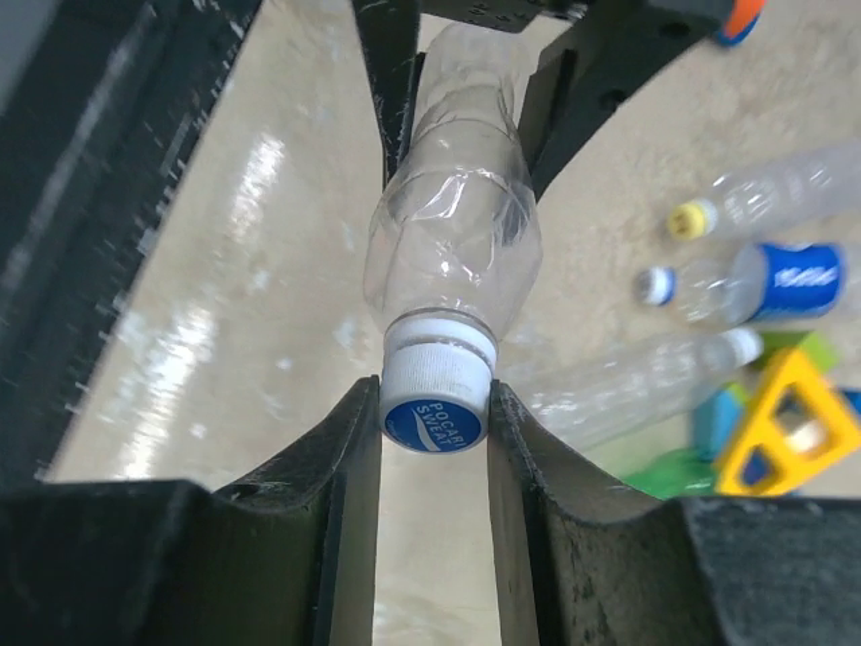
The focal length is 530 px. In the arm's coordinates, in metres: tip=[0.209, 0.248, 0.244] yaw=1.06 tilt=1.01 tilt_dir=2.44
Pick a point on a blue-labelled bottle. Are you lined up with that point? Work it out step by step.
Blue-labelled bottle: pixel (787, 280)
Going straight down, the gripper lands at: (340, 390)
Gap right in the image ≈ 0.342 m
Gap up in the image ≈ 0.086 m
Image right, in the arm's axes = (cos(yaw), sin(yaw)) = (cos(1.06), sin(1.06)) = (0.489, 0.872)
Image up, in the arm's axes = (-sin(yaw), cos(yaw)) = (-0.872, 0.489)
Move = gap right × image right + gap up × image up = 0.342 × (0.489, 0.872) + 0.086 × (-0.872, 0.489) = (0.092, 0.340) m
Goal = tip + move = (0.209, 0.248) + (0.092, 0.340) = (0.301, 0.588) m
Length of the move = √(0.092² + 0.340²) = 0.352 m
Lined up (within 0.02 m)? 0.352 ≥ 0.02, so no
